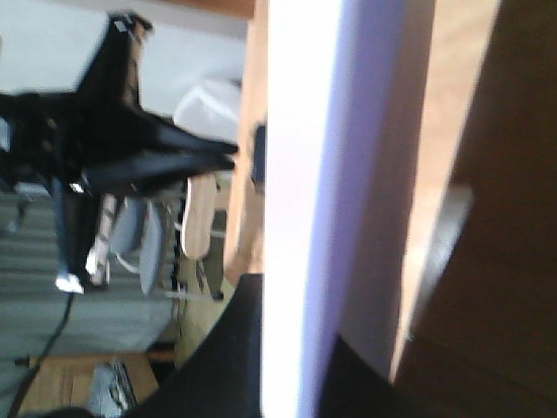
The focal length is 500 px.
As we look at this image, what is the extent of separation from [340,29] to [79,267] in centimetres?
24.8

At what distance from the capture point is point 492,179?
0.686 ft

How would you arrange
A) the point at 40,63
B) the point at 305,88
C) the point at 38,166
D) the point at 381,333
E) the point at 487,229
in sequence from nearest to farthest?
the point at 305,88
the point at 381,333
the point at 487,229
the point at 38,166
the point at 40,63

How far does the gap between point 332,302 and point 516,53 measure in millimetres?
173

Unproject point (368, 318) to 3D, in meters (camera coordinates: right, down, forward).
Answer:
(0.019, 0.023, 0.110)

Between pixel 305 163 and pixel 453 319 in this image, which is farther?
pixel 453 319

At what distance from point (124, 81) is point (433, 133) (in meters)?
0.167

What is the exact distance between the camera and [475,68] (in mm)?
222

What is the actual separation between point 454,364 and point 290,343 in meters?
0.168

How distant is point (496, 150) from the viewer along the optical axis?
8.19 inches

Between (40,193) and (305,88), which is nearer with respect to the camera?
(305,88)

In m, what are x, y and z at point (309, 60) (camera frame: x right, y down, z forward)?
(0.004, -0.019, 0.064)

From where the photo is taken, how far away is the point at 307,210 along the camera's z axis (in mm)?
67

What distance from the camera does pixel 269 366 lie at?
0.089 meters

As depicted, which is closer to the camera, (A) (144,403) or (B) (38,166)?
(A) (144,403)

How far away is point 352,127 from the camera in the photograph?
0.065 meters

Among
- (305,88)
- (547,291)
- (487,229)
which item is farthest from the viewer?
(487,229)

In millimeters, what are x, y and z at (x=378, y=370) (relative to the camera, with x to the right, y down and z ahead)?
(29, 46, 148)

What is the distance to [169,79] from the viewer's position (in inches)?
31.97

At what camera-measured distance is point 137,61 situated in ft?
0.938

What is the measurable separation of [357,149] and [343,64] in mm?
12

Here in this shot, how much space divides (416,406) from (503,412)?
15.6cm

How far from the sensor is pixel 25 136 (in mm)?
277
